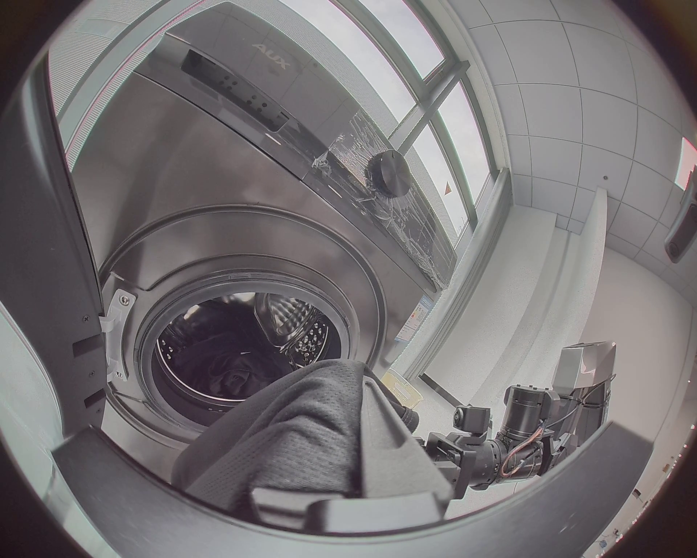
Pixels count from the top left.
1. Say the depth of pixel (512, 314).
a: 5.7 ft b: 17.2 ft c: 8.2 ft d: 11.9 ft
a
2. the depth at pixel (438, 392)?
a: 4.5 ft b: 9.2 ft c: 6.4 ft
c
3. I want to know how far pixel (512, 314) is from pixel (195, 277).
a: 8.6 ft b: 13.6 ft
a
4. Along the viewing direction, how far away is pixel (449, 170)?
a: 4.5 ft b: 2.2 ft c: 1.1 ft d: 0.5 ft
a
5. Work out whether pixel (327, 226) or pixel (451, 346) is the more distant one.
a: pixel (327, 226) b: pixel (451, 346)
b
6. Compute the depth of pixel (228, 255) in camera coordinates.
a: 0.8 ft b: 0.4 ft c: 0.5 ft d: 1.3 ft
c
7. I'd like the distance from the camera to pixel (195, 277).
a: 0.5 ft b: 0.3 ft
a
